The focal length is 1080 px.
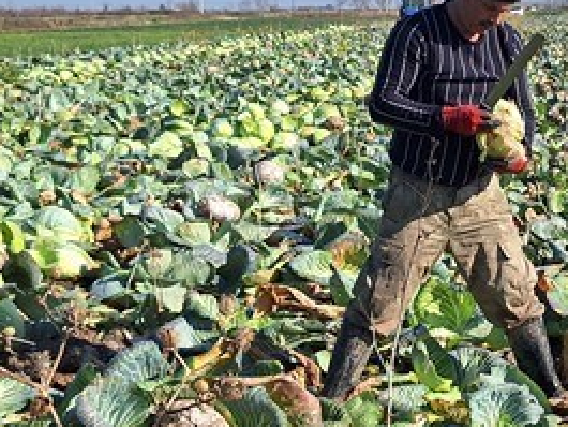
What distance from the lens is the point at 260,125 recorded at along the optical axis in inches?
447

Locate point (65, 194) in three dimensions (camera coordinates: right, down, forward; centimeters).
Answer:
(-150, -14, 801)

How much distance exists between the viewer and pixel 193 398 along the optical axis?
3666 millimetres

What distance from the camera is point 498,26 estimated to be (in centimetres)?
410

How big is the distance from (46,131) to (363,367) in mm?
7229

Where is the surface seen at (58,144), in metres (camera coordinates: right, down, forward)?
(-2.04, -0.64, 10.58)

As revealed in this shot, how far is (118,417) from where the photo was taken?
350cm

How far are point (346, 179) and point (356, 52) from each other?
663 inches

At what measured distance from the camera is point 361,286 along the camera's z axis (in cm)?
428

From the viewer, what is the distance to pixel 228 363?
454 centimetres

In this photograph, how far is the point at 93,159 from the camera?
9174 millimetres

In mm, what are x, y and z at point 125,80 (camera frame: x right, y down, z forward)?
(-2342, -2019, 17053)

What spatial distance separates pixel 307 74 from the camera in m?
18.7

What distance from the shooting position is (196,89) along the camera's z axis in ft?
49.7

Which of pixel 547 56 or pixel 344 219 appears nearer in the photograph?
pixel 344 219

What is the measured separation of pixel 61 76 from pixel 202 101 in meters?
5.10

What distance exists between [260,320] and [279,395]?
143 cm

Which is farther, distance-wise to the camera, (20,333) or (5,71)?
(5,71)

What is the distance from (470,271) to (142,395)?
1473mm

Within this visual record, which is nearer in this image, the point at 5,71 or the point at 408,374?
the point at 408,374

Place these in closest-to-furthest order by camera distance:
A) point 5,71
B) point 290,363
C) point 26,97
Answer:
point 290,363 < point 26,97 < point 5,71

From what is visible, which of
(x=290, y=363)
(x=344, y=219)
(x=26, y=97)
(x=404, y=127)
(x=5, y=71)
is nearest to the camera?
(x=404, y=127)

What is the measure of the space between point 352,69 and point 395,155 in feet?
51.6
